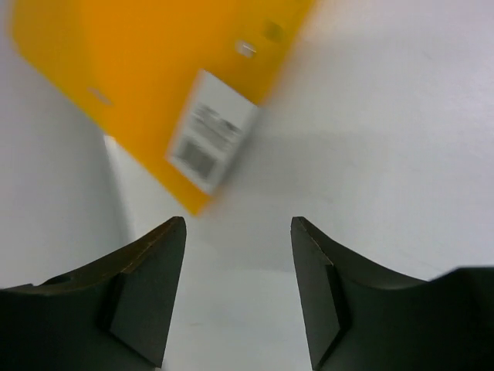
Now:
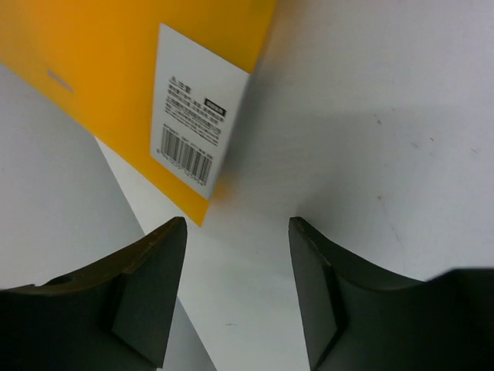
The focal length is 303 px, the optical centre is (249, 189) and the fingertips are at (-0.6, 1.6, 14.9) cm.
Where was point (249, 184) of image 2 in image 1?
[242, 186]
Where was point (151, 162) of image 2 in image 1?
[162, 162]
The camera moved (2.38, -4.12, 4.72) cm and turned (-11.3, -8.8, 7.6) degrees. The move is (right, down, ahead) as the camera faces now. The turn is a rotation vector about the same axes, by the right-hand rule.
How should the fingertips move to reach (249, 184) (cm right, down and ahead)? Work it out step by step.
Same point in image 1: (242, 186)
Lens distortion: small
With the camera's turn undone = (242, 186) rotated by (11.3, 8.8, -7.6) degrees = (285, 123)
Parallax in y = 123 - 184 = -61 px
Pixels from centre = 123 - 189 = -66 px
Depth = (focal length * move down - pixels from centre * move ahead) / parallax = (303 * (-4.12) - (-66) * 4.72) / (-61) = (-1248.36 - (-311.52)) / (-61) = -936.84 / (-61) = 15.4 cm
Right of the camera = (x - centre x) * depth / focal length = (249 - 249) * 15.4 / 303 = 0.0 cm
Down from the camera = (y - centre y) * depth / focal length = (184 - 189) * 15.4 / 303 = -0.3 cm
From the fingertips = (right, down, depth) - fingertips = (0.0, -0.3, 15.4) - (-0.6, 1.6, 14.9) = (0.6, -1.9, 0.5) cm
Would the fingertips close on that exact spot? no
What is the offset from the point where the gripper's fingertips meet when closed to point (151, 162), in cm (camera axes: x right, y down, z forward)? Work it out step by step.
Same point in image 1: (162, 162)
Lens distortion: small
With the camera's turn undone = (162, 162) rotated by (11.3, 8.8, -7.6) degrees = (202, 111)
Parallax in x = 202 - 151 = 51 px
Pixels from centre = 202 - 249 = -47 px
Depth = (focal length * move right - pixels from centre * move ahead) / parallax = (303 * 2.38 - (-47) * 4.72) / 51 = (721.14 - (-221.84)) / 51 = 942.98 / 51 = 18.5 cm
Right of the camera = (x - centre x) * depth / focal length = (151 - 249) * 18.5 / 303 = -6.0 cm
Down from the camera = (y - centre y) * depth / focal length = (162 - 189) * 18.5 / 303 = -1.6 cm
From the fingertips = (right, down, depth) - fingertips = (-6.0, -1.6, 18.5) - (-0.6, 1.6, 14.9) = (-5.4, -3.2, 3.6) cm
Would the fingertips close on that exact spot? no
